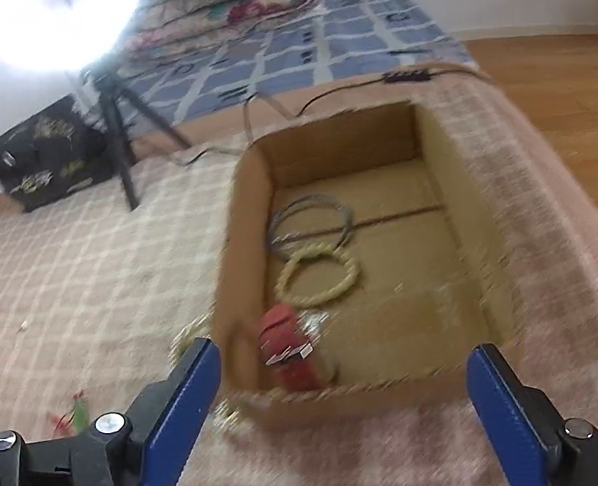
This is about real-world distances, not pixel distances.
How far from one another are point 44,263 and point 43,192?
0.624 feet

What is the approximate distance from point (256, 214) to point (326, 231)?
0.062m

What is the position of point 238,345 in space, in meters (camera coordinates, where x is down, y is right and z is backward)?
(0.064, -0.039, -0.246)

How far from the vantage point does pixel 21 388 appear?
317mm

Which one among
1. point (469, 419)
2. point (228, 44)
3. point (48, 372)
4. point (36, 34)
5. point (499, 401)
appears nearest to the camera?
point (499, 401)

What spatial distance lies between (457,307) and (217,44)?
44.44 inches

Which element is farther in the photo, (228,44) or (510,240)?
(228,44)

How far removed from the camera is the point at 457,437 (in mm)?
199

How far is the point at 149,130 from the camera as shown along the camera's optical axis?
0.708 meters

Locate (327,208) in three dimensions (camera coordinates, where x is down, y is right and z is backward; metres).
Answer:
(-0.031, 0.026, -0.362)

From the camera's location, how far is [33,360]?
34.1 cm

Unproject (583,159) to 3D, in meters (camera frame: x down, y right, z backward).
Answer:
(-0.202, 0.686, -0.781)

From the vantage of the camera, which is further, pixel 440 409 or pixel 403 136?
pixel 403 136

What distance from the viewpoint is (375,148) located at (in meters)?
0.377

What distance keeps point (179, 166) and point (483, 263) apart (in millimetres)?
417

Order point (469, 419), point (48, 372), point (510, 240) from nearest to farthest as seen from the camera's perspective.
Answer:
point (469, 419), point (510, 240), point (48, 372)

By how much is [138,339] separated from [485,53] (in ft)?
5.146

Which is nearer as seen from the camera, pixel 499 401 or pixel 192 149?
pixel 499 401

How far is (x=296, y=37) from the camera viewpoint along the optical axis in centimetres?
92.5

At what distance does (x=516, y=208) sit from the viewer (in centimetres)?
29.2

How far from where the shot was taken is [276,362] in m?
0.203

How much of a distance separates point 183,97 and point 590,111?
111.2cm

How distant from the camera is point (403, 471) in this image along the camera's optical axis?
0.193 meters
